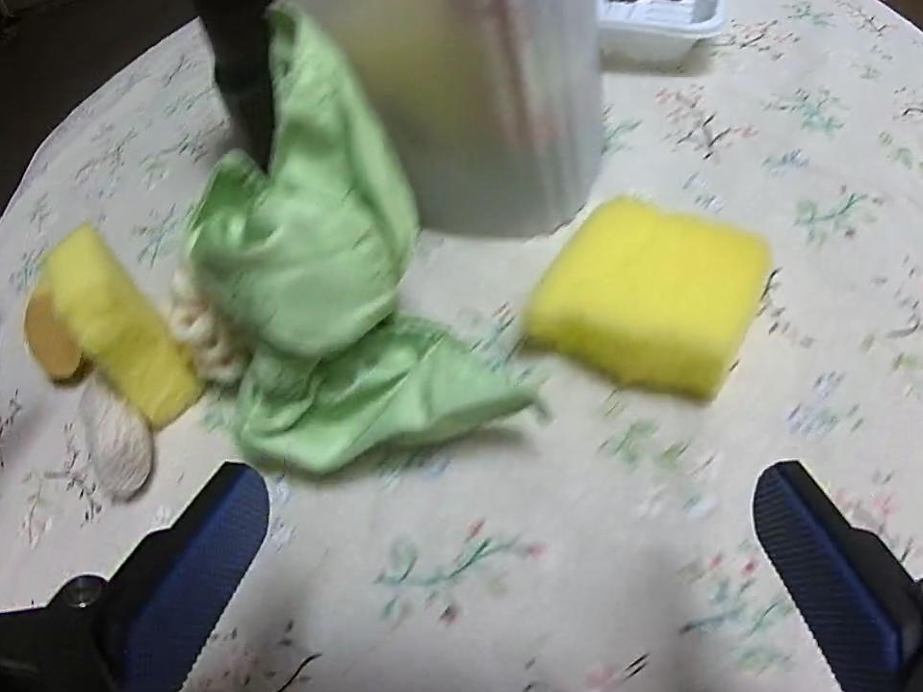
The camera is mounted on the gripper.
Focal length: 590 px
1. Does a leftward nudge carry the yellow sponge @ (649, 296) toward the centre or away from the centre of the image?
Toward the centre
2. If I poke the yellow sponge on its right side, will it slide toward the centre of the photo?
Yes
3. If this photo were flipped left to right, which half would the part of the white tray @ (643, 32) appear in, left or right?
Left
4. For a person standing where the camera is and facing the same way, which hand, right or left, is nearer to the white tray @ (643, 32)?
Right
